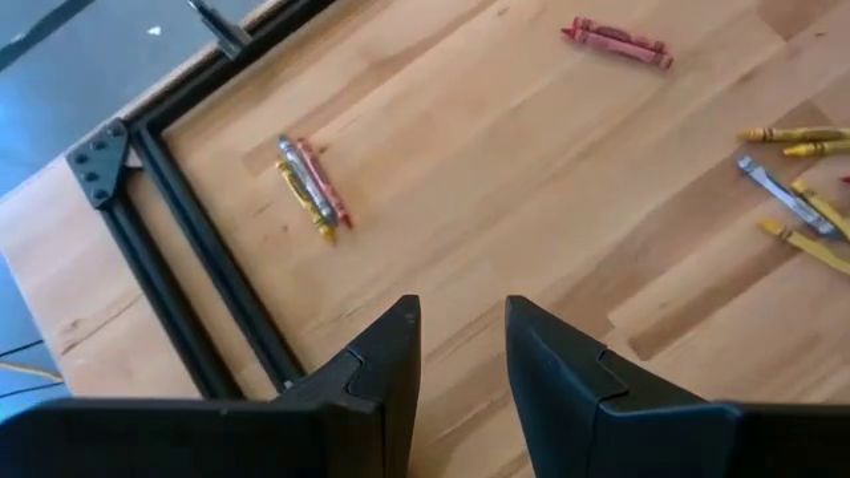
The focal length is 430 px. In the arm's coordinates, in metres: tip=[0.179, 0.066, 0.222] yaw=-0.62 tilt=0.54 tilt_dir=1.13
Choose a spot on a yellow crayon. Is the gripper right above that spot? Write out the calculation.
Yellow crayon: pixel (294, 181)
Where the gripper would land: (475, 321)
Error right in the picture: about -0.152 m
Error up in the picture: about 0.118 m
Picture right, in the arm's axes = (cos(yaw), sin(yaw)) = (cos(-0.62), sin(-0.62)) = (0.814, -0.581)
Picture up, in the arm's axes = (-sin(yaw), cos(yaw)) = (0.581, 0.814)
Move = error right * picture right + error up * picture up = -0.152 * (0.814, -0.581) + 0.118 * (0.581, 0.814) = (-0.055, 0.184) m
New position = tip + move = (0.179, 0.066) + (-0.055, 0.184) = (0.124, 0.250) m
Distance to move = sqrt((-0.055)^2 + 0.184^2) = 0.192 m
Lined up (within 0.02 m)? 0.192 >= 0.02, so no
